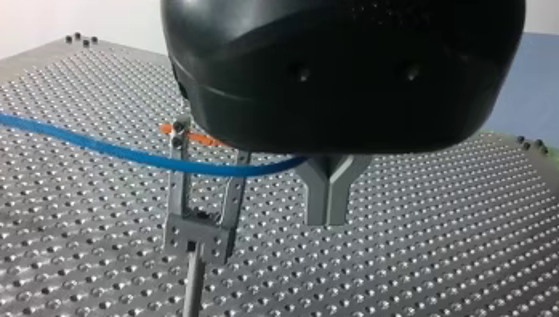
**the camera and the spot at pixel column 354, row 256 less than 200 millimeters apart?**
no

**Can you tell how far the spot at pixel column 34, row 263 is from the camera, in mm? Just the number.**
347

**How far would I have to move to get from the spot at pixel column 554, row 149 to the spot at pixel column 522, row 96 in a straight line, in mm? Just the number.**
293

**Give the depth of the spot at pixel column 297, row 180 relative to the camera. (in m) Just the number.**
0.533

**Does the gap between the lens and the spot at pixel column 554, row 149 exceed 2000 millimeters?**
no

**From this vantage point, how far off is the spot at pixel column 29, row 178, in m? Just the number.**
0.443

